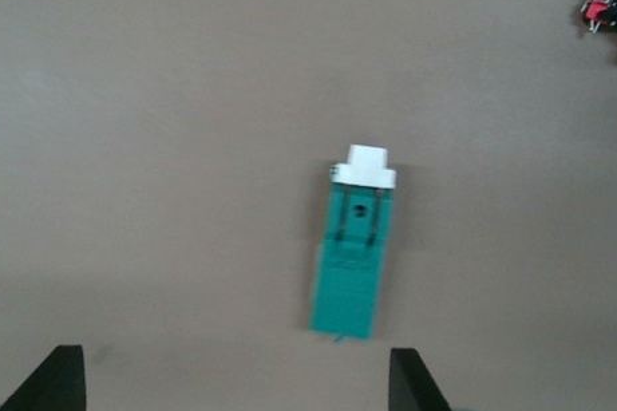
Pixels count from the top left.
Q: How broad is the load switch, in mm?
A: roughly 44 millimetres
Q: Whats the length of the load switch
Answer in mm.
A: roughly 135 millimetres
